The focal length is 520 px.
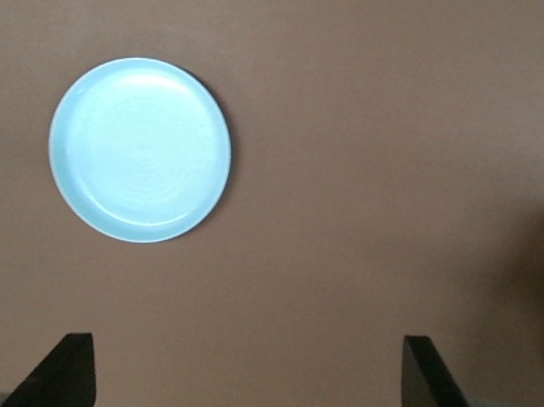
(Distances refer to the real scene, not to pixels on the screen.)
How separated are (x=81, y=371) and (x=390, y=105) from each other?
0.42 metres

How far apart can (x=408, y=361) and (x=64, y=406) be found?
0.09 m

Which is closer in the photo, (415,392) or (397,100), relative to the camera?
(415,392)

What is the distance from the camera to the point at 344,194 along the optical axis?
52.4cm

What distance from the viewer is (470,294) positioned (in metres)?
0.53

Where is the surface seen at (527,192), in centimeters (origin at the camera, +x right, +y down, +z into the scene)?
(24.9, -1.1, 50.4)

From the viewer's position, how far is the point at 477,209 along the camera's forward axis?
0.51m

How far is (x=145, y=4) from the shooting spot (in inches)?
20.04

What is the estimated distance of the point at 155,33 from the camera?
513 mm

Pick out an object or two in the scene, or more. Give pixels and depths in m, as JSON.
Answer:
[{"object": "blue plate", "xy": [141, 150], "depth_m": 0.531}]

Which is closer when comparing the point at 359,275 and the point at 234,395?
the point at 359,275

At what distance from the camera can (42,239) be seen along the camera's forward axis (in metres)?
0.57

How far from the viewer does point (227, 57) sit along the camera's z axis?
1.675 feet

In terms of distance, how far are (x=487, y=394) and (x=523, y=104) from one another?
0.30m

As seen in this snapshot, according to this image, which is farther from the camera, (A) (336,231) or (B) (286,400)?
(B) (286,400)

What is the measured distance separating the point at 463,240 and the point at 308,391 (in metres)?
0.23

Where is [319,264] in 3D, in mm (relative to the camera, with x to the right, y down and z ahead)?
(48, 62, 540)

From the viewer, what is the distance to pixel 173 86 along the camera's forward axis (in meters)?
0.51
